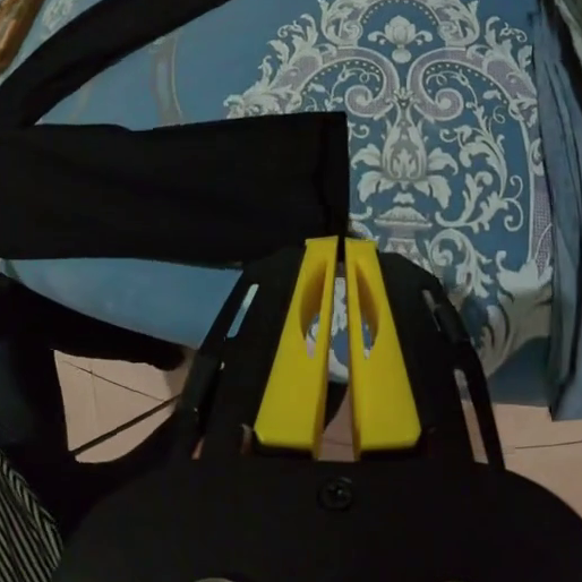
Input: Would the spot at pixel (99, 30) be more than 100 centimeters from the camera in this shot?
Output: no
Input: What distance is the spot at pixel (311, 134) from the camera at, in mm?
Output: The camera is 303 millimeters from the spot at pixel (311, 134).
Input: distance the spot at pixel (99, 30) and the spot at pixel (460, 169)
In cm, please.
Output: About 68.1 centimeters, straight-line.
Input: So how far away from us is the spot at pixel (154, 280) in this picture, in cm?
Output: It's roughly 37.3 centimeters from the lens.
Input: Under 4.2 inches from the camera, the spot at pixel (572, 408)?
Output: no
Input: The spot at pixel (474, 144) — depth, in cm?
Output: The spot at pixel (474, 144) sits about 25.2 centimeters away.
